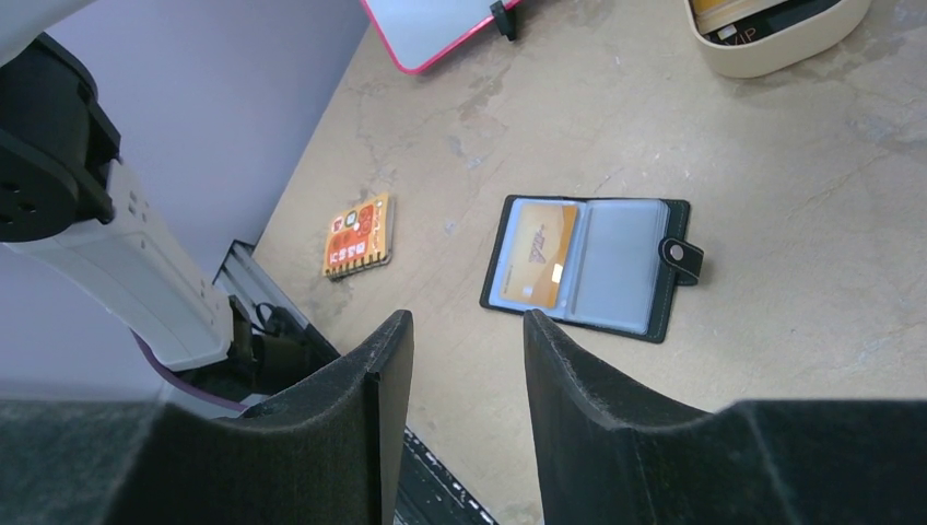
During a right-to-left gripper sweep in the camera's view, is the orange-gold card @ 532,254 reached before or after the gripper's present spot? Before
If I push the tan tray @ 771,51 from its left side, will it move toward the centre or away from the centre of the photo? Away from the centre
